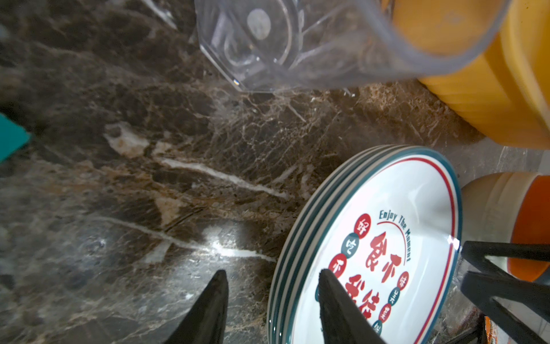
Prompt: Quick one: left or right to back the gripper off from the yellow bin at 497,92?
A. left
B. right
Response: A

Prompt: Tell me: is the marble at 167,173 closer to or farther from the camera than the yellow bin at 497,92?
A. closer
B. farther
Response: A

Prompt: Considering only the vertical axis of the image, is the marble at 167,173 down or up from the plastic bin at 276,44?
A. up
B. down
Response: B

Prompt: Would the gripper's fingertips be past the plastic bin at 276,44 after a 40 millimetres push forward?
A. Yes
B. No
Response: B

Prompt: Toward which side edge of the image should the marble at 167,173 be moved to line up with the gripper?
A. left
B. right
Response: B

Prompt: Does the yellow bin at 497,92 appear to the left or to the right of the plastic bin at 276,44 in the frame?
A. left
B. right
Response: B

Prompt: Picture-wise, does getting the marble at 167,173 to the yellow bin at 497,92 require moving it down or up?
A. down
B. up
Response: B

